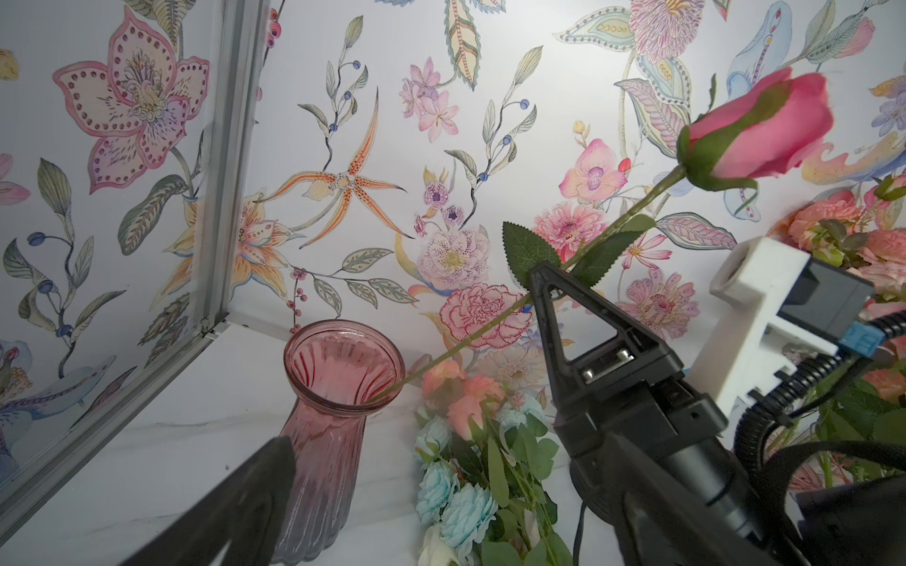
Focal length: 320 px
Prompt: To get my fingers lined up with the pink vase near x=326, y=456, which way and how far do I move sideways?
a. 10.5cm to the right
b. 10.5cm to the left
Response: b. 10.5cm to the left

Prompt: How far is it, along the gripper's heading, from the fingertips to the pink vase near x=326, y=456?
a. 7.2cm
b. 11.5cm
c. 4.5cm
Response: b. 11.5cm

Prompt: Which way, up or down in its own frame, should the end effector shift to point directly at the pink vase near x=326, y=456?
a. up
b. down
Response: b. down

